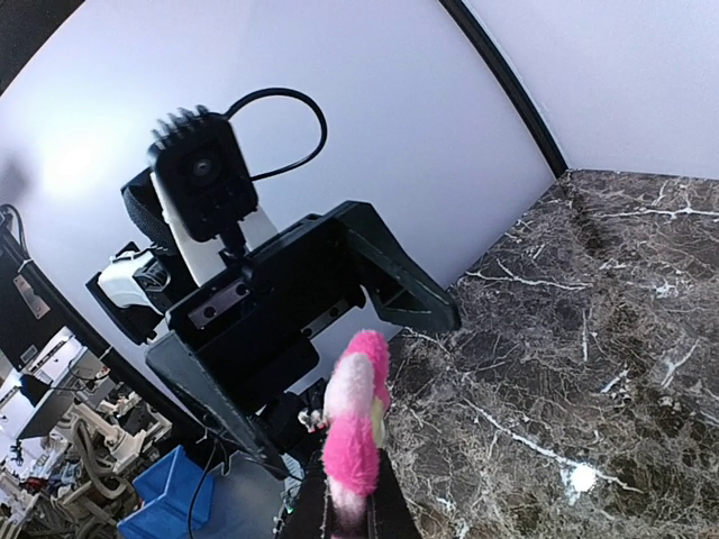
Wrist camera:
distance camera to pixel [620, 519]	23 centimetres
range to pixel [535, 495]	32 centimetres
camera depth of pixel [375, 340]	10 centimetres
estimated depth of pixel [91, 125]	57 centimetres
